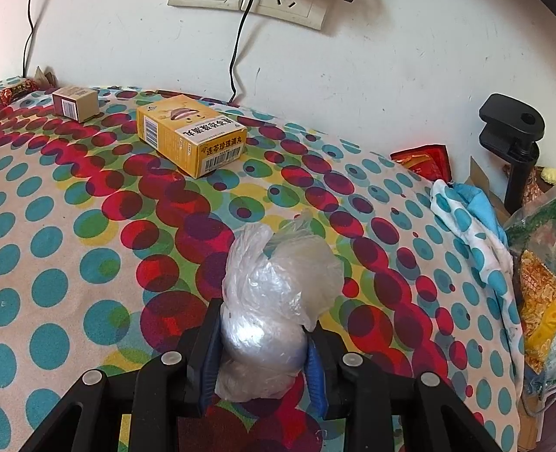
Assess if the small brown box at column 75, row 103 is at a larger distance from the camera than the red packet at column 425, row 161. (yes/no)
No.

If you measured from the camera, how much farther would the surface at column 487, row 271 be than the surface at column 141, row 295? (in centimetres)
Approx. 7.0cm.

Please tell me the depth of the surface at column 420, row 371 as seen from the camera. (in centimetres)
Approx. 12.7cm.

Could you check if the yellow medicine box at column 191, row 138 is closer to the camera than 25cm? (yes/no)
Yes.

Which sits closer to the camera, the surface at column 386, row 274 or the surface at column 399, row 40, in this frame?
The surface at column 386, row 274.

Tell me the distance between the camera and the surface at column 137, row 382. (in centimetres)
Approx. 5.7cm.

